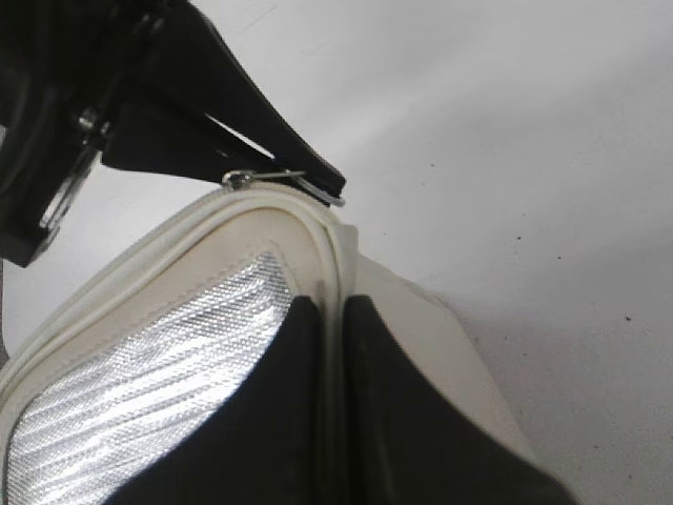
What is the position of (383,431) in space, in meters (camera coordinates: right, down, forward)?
(0.006, 0.027, 0.070)

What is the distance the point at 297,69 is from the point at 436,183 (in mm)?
120

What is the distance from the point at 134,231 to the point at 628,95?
28.4 centimetres

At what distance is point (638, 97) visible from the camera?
0.21 metres

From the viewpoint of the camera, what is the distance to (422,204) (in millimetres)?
246

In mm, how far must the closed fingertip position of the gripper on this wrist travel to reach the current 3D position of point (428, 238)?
128

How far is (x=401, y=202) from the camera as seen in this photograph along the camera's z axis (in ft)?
0.82

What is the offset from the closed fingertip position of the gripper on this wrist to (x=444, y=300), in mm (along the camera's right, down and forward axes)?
(48, 4, 107)

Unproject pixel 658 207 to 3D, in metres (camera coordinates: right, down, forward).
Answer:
(0.123, -0.010, 0.200)

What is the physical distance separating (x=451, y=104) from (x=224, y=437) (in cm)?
21.8

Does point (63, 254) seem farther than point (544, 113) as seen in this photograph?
Yes

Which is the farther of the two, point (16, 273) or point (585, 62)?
point (16, 273)

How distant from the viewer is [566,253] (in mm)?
211

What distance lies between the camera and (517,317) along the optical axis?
0.697 ft

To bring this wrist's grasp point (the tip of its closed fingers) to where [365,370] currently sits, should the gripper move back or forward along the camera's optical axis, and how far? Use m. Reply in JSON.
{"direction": "back", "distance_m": 0.035}

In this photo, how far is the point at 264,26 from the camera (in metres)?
0.33

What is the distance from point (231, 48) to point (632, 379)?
291 mm

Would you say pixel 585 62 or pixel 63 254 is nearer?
pixel 585 62

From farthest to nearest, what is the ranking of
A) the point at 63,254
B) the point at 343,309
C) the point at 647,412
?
the point at 63,254, the point at 647,412, the point at 343,309

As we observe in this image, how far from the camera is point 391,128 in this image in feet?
0.87

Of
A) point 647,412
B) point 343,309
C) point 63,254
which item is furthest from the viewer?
point 63,254

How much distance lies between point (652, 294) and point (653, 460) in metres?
0.06

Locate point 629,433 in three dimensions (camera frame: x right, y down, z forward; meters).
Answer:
(0.103, 0.071, 0.184)

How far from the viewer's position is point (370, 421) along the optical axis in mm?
73

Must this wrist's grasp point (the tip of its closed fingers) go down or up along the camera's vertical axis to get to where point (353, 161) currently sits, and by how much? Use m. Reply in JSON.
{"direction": "up", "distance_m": 0.063}

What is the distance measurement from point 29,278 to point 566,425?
1.160 feet

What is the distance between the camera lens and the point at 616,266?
0.20 m
